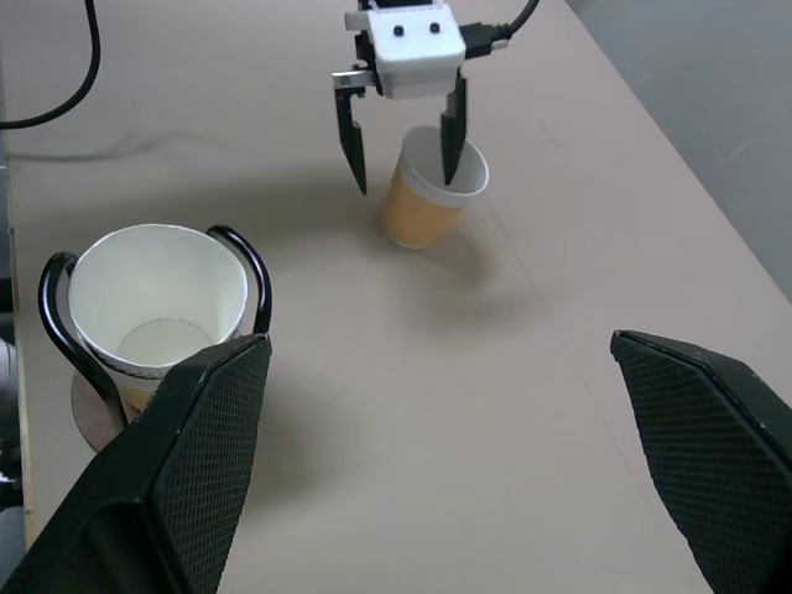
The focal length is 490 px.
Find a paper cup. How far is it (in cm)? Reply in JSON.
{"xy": [422, 207], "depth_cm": 39.5}
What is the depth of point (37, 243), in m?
0.322
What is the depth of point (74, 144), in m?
0.366
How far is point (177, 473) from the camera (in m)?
0.062
